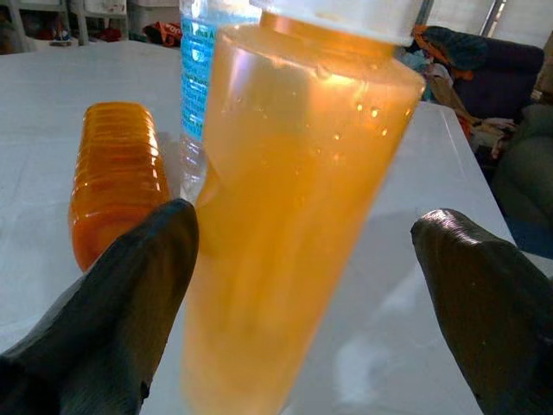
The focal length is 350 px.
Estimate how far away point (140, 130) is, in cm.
26.5
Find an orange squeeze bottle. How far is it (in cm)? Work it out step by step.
Location: (119, 185)
Opposite edges: (74, 181), (169, 196)
Size in pixels = sqrt((169 - 74)^2 + (196 - 181)^2) = 96 px
True size ≈ 5.6 cm
Depth = focal length * true size / size in pixels = 350 * 5.6 / 96 = 20.4 cm
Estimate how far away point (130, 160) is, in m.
0.23
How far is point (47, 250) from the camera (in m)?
0.21
